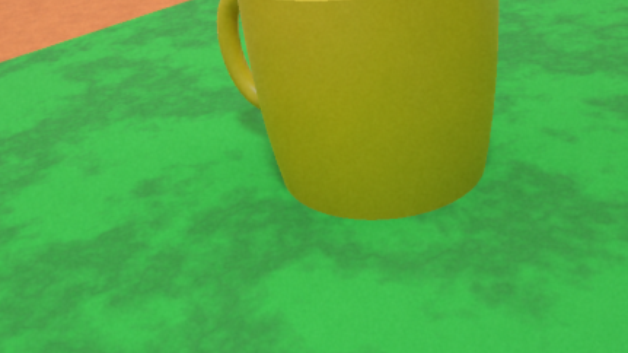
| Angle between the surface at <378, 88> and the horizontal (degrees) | 88 |
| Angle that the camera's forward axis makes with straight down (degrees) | 60 |
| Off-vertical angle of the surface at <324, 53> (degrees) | 1 |
